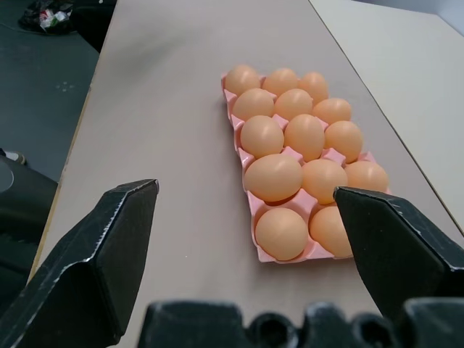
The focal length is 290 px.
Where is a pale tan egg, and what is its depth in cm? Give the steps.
Pixel: (280, 231)
Endpoints: (263, 214), (301, 252)
Size in the image = √((301 - 263)² + (252 - 214)²) = 54 px
Real size ≈ 3.8 cm
Distance from the camera = focal length · real size / size in the image = 290 · 3.8 / 54 = 20.4 cm
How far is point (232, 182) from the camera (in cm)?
27.7
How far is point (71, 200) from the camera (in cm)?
23.3
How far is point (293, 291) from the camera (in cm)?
21.7
